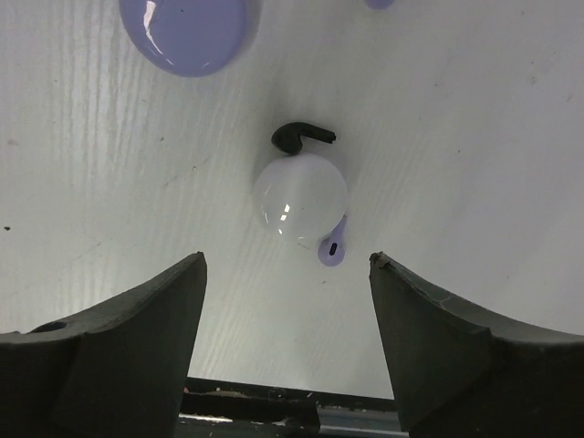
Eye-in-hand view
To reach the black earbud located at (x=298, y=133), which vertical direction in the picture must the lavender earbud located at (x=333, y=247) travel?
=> up
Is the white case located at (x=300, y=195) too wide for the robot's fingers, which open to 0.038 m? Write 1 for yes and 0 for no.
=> 1
